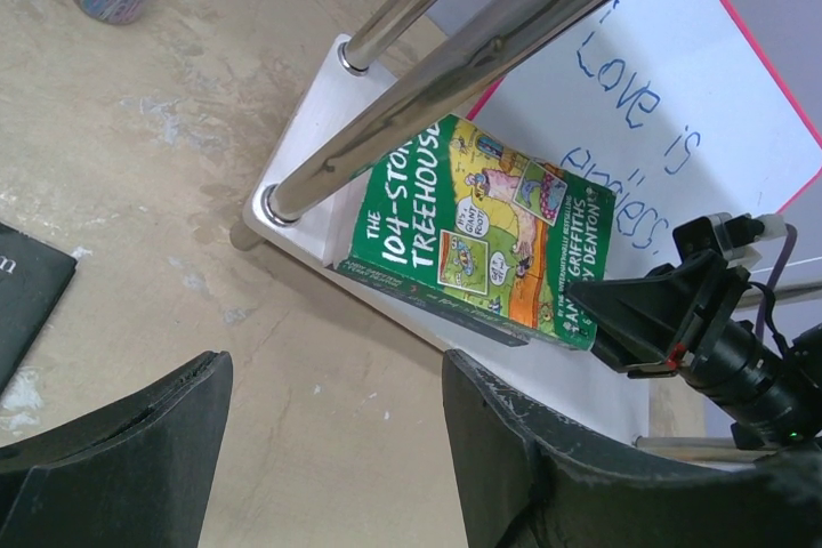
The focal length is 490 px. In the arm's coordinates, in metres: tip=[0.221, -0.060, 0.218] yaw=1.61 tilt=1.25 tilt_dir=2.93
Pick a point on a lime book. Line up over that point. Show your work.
Lime book: pixel (469, 227)
Spot straight below the gripper: (152, 407)
Offset right in the picture ≈ 0.158 m
Offset up in the picture ≈ 0.117 m
Picture right, in the arm's axes = (cos(yaw), sin(yaw)) = (cos(1.61), sin(1.61)) = (-0.039, 0.999)
Picture up, in the arm's axes = (-sin(yaw), cos(yaw)) = (-0.999, -0.039)
Move = offset right * picture right + offset up * picture up = 0.158 * (-0.039, 0.999) + 0.117 * (-0.999, -0.039) = (-0.123, 0.153) m
Target = tip + move = (0.221, -0.060) + (-0.123, 0.153) = (0.098, 0.093) m
Length of the move = sqrt((-0.123)^2 + 0.153^2) = 0.196 m
Lined up to begin with (within 0.02 m)? 0.196 >= 0.02, so no
